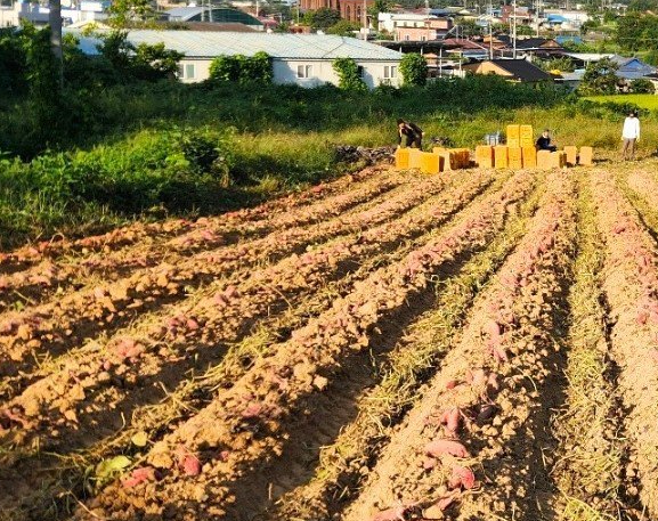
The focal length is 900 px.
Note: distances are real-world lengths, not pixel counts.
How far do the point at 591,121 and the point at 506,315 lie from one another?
2269 cm

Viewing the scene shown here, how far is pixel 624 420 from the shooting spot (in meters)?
5.64

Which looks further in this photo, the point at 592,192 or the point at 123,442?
the point at 592,192

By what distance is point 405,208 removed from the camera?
1403cm

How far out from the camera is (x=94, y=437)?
5.42 metres

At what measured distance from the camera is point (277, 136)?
64.7 feet

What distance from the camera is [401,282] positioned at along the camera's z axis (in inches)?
339

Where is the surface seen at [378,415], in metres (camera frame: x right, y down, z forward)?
(0.32, 0.98, 5.81)

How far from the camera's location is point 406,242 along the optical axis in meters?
11.2

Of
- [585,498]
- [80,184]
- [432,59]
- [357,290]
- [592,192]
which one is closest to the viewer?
[585,498]

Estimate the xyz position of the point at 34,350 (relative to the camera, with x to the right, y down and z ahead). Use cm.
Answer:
(-208, 63, 672)

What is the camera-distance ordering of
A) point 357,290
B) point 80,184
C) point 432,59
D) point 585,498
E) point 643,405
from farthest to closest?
point 432,59, point 80,184, point 357,290, point 643,405, point 585,498

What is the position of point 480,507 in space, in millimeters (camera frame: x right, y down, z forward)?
(731, 1184, 4377)

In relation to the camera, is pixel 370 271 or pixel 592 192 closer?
pixel 370 271

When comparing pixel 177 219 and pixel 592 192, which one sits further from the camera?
pixel 592 192

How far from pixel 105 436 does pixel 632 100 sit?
40.9m

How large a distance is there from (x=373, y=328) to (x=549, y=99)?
2836cm

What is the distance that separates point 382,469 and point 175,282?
406 centimetres

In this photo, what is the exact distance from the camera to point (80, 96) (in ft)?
60.5

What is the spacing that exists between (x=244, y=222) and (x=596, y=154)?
14373 mm

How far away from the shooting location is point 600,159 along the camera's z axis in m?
22.7

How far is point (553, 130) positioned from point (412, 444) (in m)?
22.3

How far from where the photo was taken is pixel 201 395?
6.04 metres
